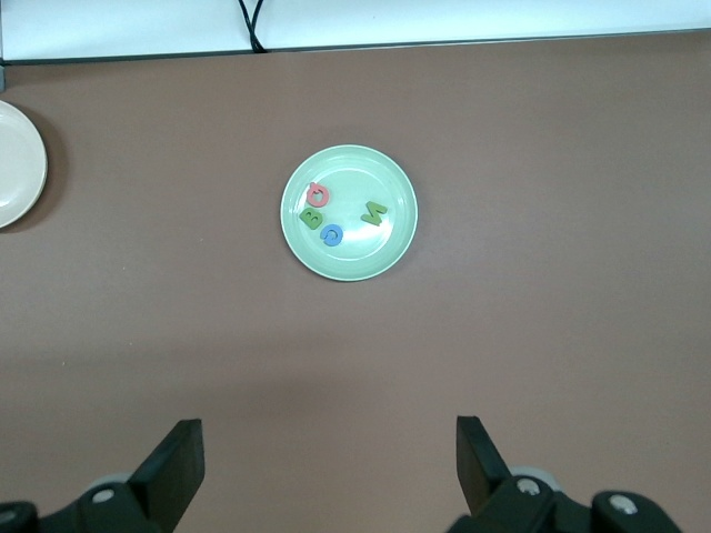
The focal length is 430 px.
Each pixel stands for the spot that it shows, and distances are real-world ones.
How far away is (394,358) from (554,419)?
0.844ft

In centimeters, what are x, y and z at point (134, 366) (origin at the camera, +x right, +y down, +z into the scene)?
(-33.4, 14.8, 63.9)

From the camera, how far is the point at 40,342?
0.638 meters

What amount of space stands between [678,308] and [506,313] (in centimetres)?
26.5

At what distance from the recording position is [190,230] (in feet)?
2.119

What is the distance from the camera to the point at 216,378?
2.096 feet

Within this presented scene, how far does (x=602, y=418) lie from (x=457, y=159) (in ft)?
1.468

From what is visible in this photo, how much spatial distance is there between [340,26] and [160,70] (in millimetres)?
285

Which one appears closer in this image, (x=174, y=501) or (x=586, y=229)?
(x=174, y=501)

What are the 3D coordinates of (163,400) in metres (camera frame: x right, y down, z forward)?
(-0.290, 0.197, 0.637)

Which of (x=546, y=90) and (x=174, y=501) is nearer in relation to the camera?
(x=174, y=501)

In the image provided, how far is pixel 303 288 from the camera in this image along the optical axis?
0.644 m

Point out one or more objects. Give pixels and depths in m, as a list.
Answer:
- pale green plate (384,252): 0.633 m
- cream-beige plate (14,166): 0.636 m

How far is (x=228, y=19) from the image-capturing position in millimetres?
646

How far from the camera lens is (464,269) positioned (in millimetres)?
647

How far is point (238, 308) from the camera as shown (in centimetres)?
64.3

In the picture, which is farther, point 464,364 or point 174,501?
point 464,364

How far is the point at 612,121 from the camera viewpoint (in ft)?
2.154
